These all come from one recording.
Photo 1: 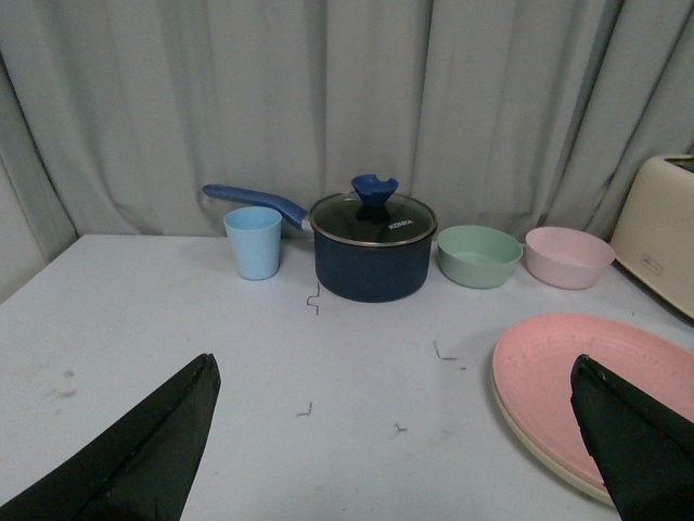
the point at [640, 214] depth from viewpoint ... 60.6 cm
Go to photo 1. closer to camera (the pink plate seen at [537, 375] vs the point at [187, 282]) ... the pink plate seen at [537, 375]
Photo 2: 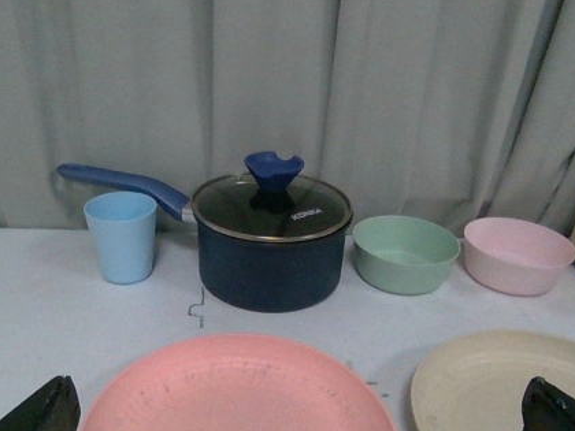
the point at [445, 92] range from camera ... 63.2 cm
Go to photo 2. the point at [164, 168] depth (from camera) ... 63.5 cm
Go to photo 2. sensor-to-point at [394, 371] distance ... 49.7 cm
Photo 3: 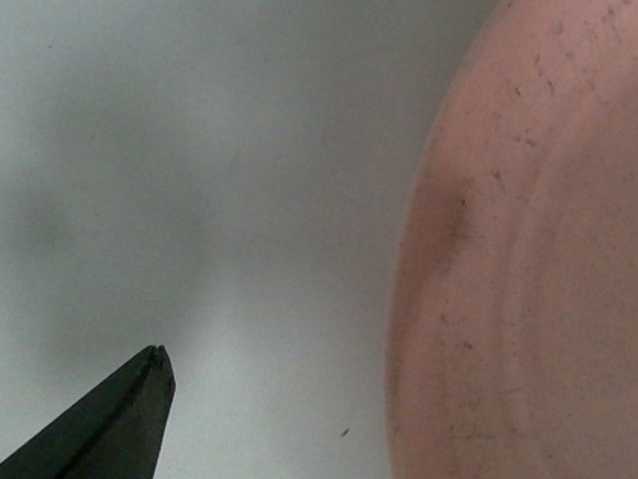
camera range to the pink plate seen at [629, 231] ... 13.1 cm
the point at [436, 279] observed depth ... 12.8 cm
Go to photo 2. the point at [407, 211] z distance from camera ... 69.5 cm
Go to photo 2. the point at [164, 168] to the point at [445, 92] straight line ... 32.6 cm
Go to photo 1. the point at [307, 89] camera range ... 55.9 cm
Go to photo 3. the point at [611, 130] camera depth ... 12.9 cm
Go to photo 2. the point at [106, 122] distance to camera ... 60.0 cm
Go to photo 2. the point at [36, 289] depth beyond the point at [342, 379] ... 13.5 cm
